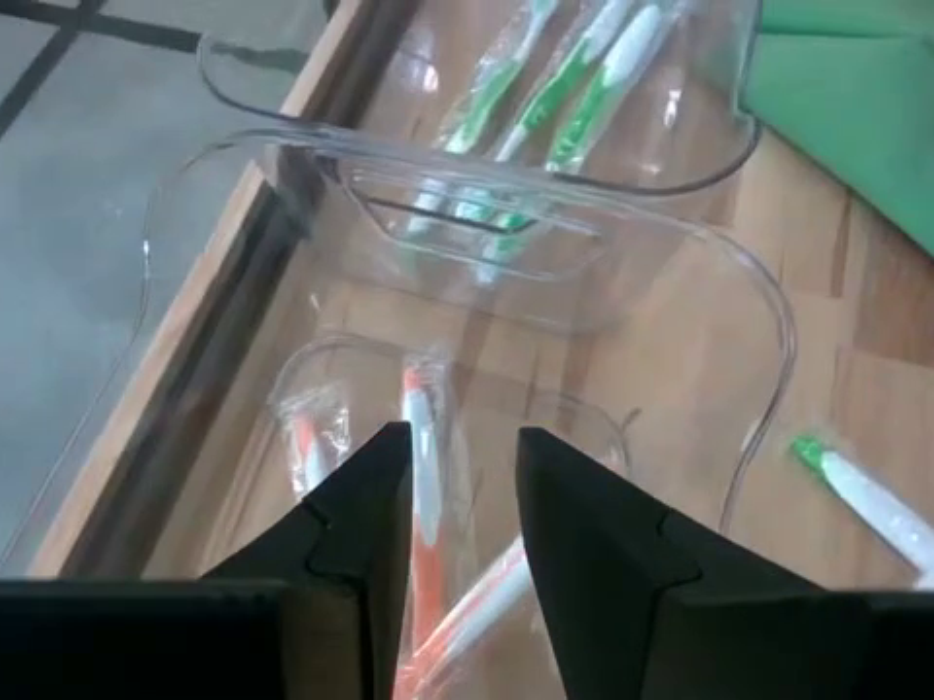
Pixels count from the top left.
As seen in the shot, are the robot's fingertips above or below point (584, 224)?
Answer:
below
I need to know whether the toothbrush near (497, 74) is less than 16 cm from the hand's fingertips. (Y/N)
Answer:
N
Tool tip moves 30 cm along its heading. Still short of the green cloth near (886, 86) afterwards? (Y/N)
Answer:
N
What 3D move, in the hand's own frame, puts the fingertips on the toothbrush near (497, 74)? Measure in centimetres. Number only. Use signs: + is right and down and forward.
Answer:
3.2, -7.9, 23.8
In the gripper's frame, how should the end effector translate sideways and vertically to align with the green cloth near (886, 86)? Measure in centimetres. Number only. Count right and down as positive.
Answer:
19.3, -7.2
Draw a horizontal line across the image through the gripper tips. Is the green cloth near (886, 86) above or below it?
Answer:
above
